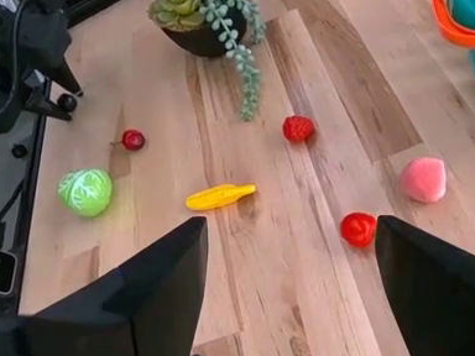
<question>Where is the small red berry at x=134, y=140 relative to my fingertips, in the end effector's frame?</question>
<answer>Left: 14.4 cm; down: 7.0 cm; forward: 31.0 cm.</answer>
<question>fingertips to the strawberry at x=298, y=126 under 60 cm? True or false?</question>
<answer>True.</answer>
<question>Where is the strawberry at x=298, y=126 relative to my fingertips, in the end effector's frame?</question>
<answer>Right: 2.3 cm; down: 3.6 cm; forward: 24.1 cm.</answer>
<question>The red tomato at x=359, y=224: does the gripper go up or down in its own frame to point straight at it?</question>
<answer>Down.</answer>
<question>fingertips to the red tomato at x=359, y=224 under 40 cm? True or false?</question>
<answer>True.</answer>
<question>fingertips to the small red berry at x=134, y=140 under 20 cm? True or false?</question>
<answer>False.</answer>
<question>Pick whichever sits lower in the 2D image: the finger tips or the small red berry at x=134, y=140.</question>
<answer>The finger tips.</answer>
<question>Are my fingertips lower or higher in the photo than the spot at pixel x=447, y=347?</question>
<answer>Higher.</answer>
